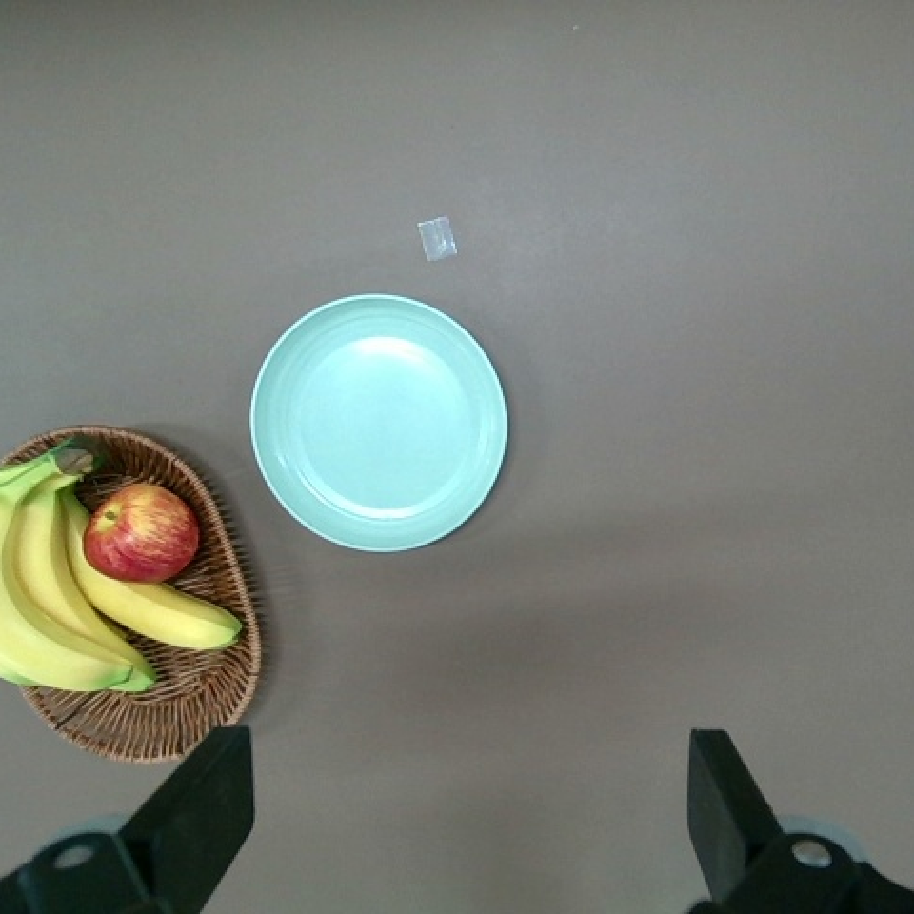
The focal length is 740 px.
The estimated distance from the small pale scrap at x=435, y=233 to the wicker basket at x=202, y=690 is 16.5 inches.
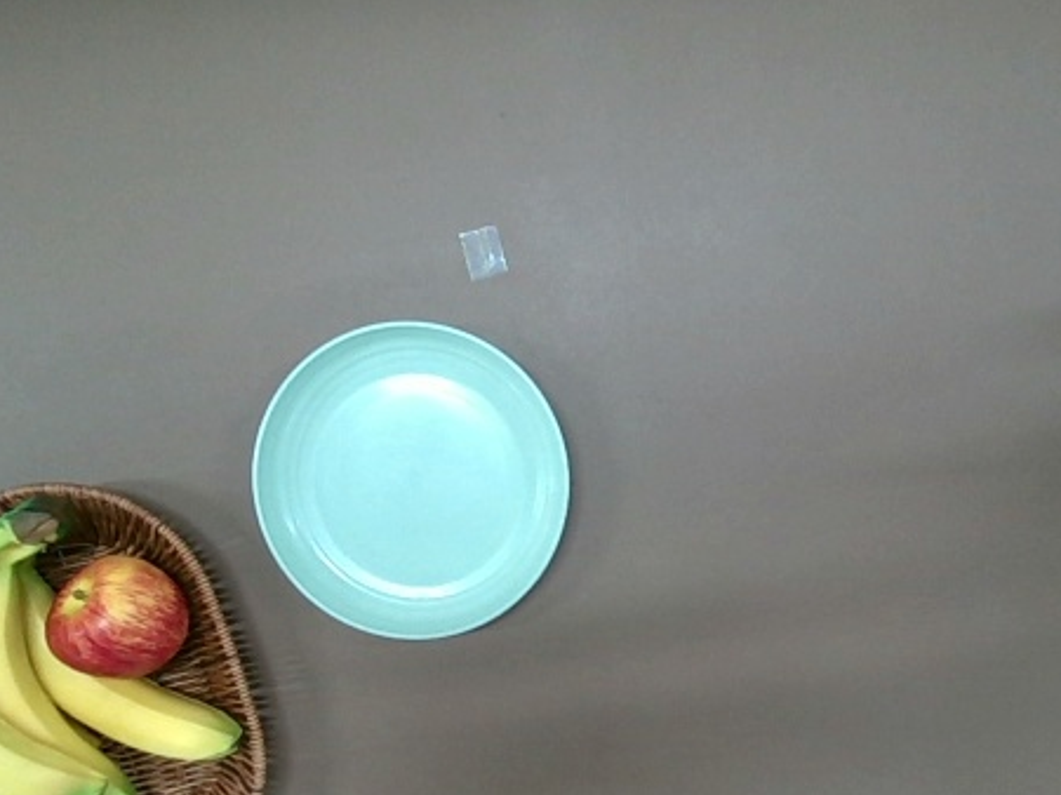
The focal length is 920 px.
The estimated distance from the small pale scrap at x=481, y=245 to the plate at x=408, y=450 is 5.4 inches.
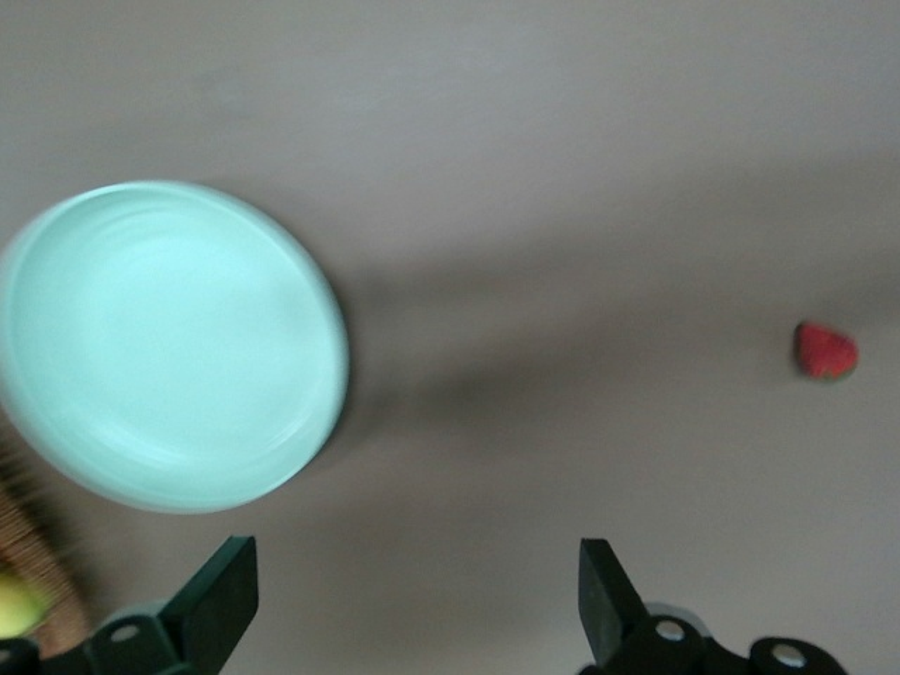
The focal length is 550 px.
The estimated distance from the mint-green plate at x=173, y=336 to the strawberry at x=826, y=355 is 15.8 inches.
